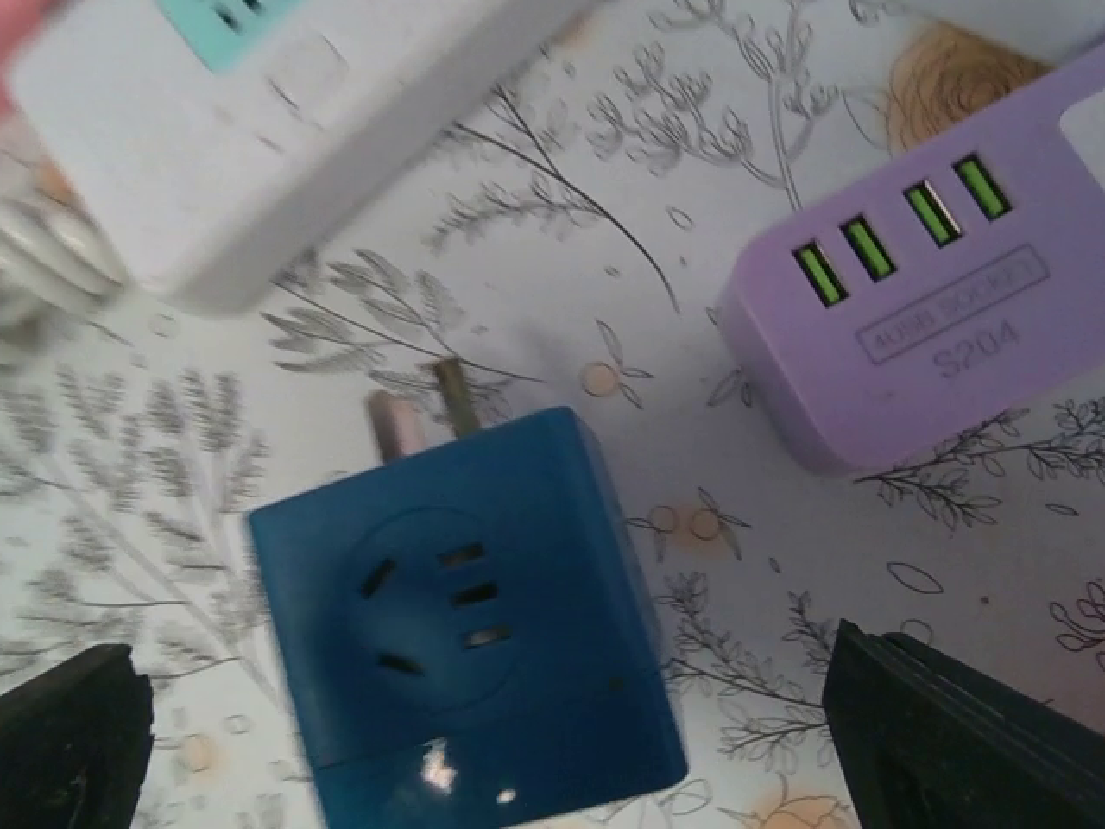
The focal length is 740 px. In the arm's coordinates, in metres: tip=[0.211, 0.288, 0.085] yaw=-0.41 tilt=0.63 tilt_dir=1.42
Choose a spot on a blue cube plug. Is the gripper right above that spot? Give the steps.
Blue cube plug: pixel (461, 589)
Where the gripper would land: (525, 663)
Error right in the image: about -0.010 m
Error up in the image: about 0.011 m
Image right, in the arm's axes = (cos(yaw), sin(yaw)) = (cos(-0.41), sin(-0.41)) = (0.917, -0.399)
Image up, in the arm's axes = (-sin(yaw), cos(yaw)) = (0.399, 0.917)
Move = error right * image right + error up * image up = -0.010 * (0.917, -0.399) + 0.011 * (0.399, 0.917) = (-0.005, 0.014) m
New position = tip + move = (0.211, 0.288) + (-0.005, 0.014) = (0.206, 0.302) m
Length of the move = sqrt((-0.005)^2 + 0.014^2) = 0.015 m
Lined up (within 0.02 m)? 0.015 < 0.02, so yes
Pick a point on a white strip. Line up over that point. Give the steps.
White strip: pixel (256, 121)
Where the gripper would land: (525, 663)
Error right in the image: about -0.063 m
Error up in the image: about 0.111 m
Image right, in the arm's axes = (cos(yaw), sin(yaw)) = (cos(-0.41), sin(-0.41)) = (0.917, -0.399)
Image up, in the arm's axes = (-sin(yaw), cos(yaw)) = (0.399, 0.917)
Move = error right * image right + error up * image up = -0.063 * (0.917, -0.399) + 0.111 * (0.399, 0.917) = (-0.013, 0.127) m
New position = tip + move = (0.211, 0.288) + (-0.013, 0.127) = (0.198, 0.415) m
Length of the move = sqrt((-0.013)^2 + 0.127^2) = 0.128 m
Lined up already (within 0.02 m)? 0.128 >= 0.02, so no
